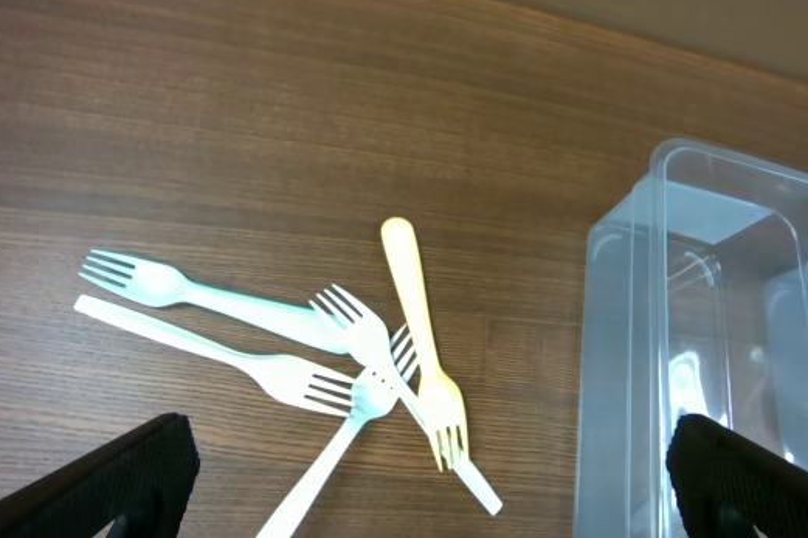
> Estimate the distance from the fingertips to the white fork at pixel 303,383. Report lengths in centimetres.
21.4 cm, roughly.
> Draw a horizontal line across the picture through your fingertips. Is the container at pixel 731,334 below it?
No.
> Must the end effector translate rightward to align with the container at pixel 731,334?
yes
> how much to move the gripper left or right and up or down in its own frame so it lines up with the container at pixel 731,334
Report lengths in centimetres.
Go 21.8 cm right and 13.9 cm down.
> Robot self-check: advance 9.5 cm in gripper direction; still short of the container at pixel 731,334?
yes
